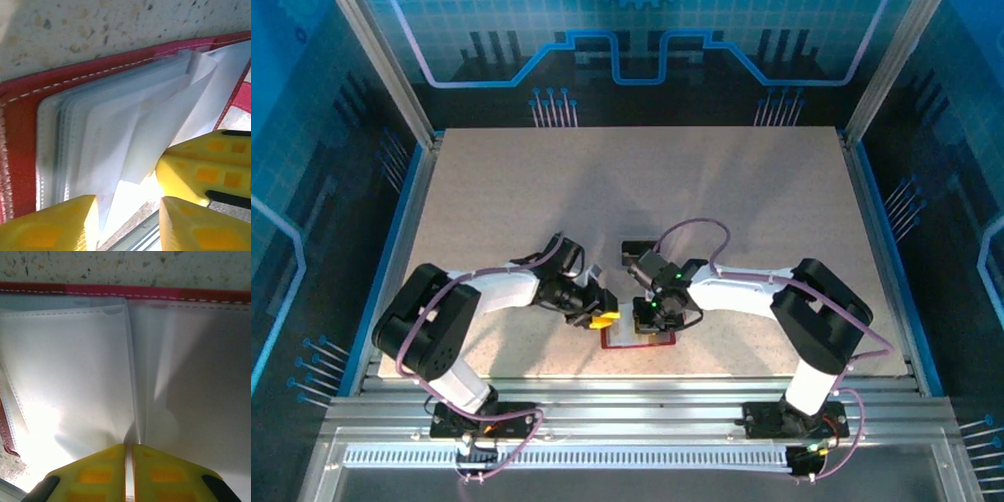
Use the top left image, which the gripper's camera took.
* **TCP vertical move in camera frame for the red cover at column 18, row 118:** up
* **the red cover at column 18, row 118 side-to-side offset:** left 0.028 m
* **the red cover at column 18, row 118 depth:** 0.067 m
